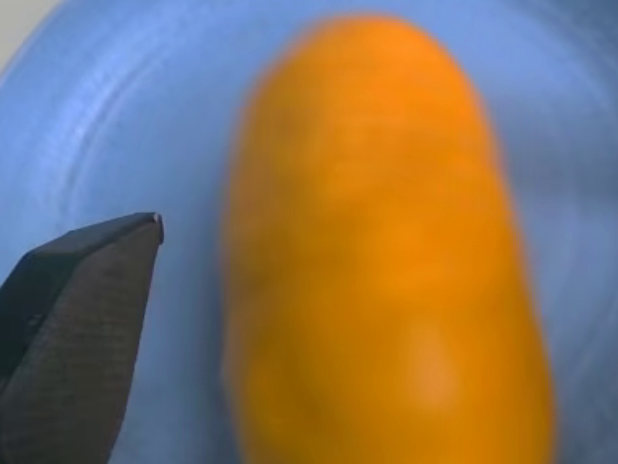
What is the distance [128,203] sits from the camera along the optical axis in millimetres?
173

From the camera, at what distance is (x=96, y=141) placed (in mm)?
182

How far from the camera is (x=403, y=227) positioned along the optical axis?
0.296ft

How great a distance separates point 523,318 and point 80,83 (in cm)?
14.3

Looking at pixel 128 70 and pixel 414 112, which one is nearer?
pixel 414 112

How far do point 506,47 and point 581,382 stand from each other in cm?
8.9

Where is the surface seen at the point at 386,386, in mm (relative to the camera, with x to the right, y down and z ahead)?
(10, 19, 80)

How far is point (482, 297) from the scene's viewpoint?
9.0 centimetres

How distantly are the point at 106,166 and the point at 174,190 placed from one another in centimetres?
2.3

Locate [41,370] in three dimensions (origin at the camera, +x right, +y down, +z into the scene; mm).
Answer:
(-26, 14, 65)

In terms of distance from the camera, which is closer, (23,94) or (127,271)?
(127,271)

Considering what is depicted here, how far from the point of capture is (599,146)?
149mm

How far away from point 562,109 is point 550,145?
1.1cm

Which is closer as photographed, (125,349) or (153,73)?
(125,349)

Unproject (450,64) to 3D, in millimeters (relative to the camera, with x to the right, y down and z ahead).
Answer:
(28, -33, 125)

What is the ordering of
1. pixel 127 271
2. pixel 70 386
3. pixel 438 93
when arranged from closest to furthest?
pixel 70 386 < pixel 127 271 < pixel 438 93

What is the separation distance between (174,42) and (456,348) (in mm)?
143

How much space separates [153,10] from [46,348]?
149 mm

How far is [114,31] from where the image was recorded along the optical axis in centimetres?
18.8

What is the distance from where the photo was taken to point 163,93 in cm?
18.6

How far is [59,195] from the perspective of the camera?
0.573 feet

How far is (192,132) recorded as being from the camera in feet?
0.587

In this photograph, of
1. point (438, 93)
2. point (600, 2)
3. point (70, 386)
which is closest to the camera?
point (70, 386)
